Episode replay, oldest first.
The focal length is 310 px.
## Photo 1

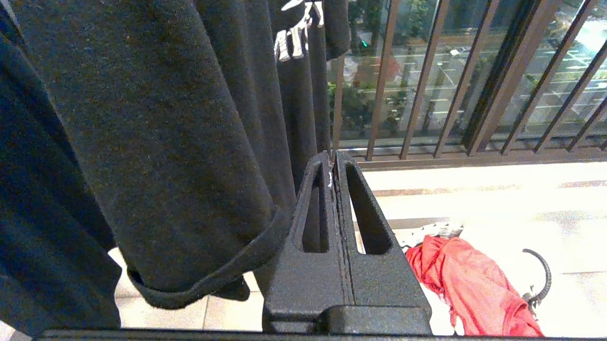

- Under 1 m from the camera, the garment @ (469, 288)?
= Yep
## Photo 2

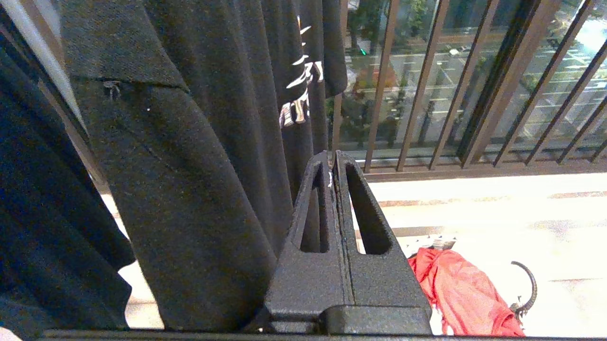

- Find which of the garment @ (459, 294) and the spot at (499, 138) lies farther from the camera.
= spot at (499, 138)
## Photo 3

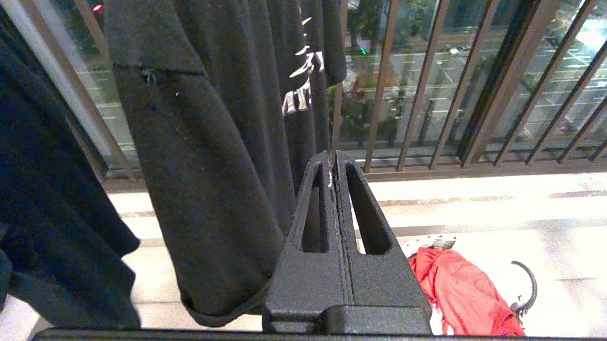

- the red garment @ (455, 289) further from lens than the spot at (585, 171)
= Nope
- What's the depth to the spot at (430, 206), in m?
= 1.31
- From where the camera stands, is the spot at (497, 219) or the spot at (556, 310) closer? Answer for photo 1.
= spot at (556, 310)
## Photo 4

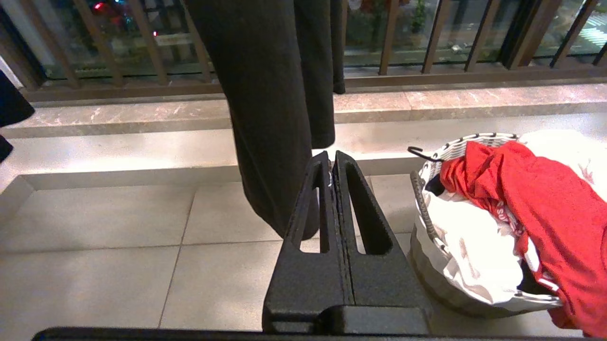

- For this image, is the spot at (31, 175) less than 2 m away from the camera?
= Yep
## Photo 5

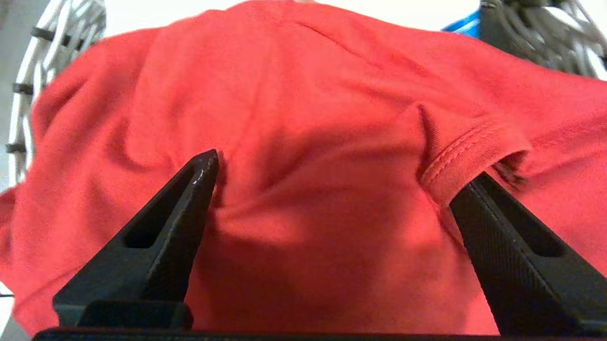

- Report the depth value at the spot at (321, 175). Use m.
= 0.11
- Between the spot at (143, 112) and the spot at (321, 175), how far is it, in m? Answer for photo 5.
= 0.08
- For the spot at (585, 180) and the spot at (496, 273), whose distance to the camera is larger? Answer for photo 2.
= spot at (585, 180)
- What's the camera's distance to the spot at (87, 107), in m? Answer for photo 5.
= 0.13
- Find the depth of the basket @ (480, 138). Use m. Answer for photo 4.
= 0.70
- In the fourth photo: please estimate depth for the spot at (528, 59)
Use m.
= 0.94
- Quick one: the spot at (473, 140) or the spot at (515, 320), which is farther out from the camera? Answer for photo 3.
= spot at (473, 140)
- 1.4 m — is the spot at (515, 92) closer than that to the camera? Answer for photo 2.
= Yep
